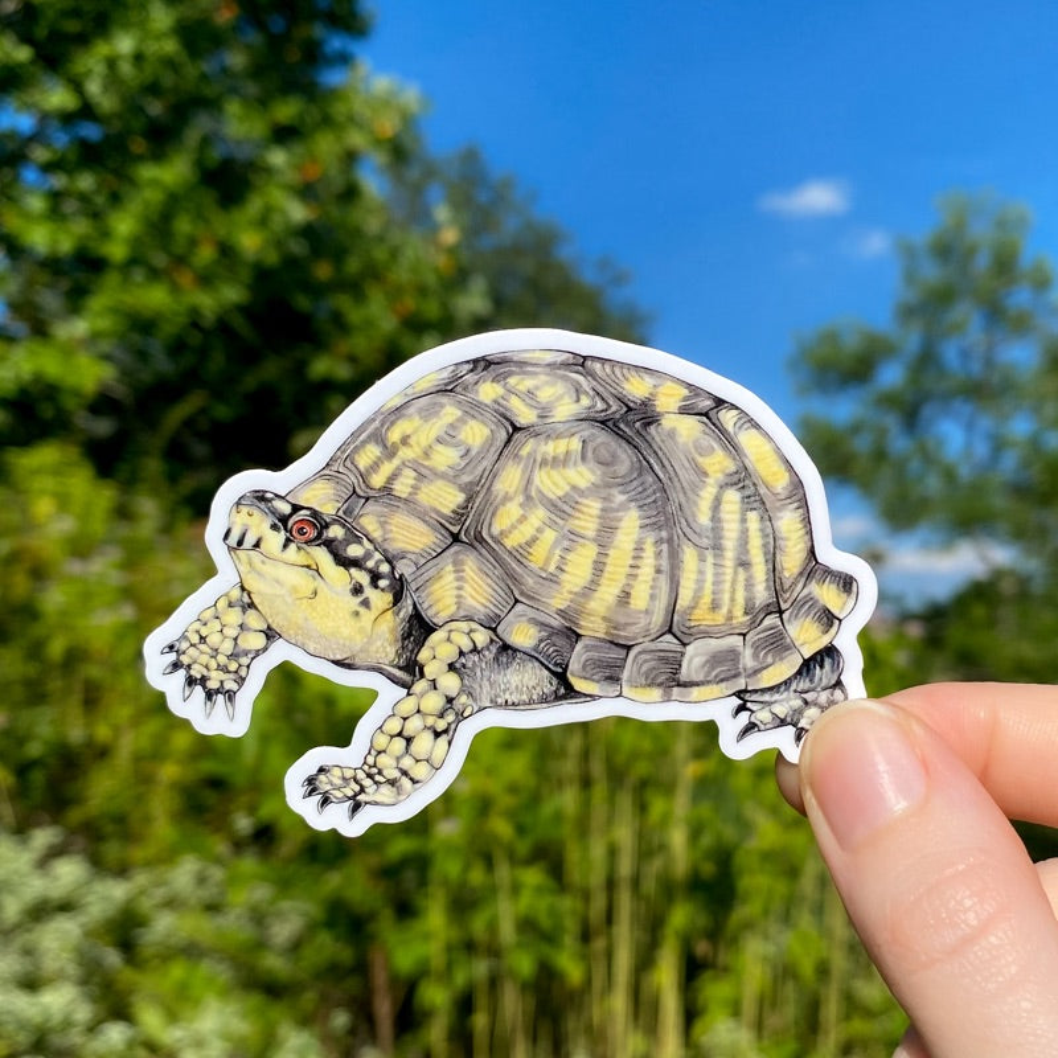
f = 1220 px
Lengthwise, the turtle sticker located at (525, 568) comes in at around 8 cm.
